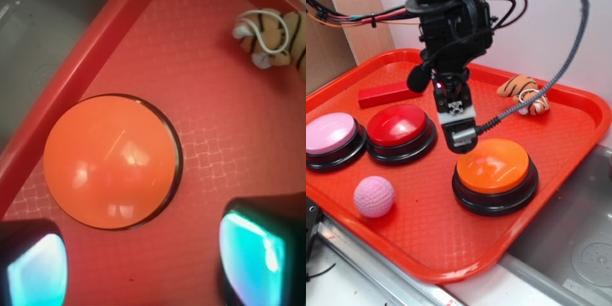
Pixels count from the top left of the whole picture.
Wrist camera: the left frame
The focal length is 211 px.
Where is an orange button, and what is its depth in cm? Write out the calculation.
Pixel: (111, 160)
Edge pixels: (112, 94), (112, 229)
Size in pixels = 229 - 94 = 135 px
Real size: about 7.0 cm
Depth = focal length * real size / size in pixels = 211 * 7.0 / 135 = 10.9 cm
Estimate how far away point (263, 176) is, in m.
0.140
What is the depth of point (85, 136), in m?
0.106
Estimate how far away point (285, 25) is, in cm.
11.1
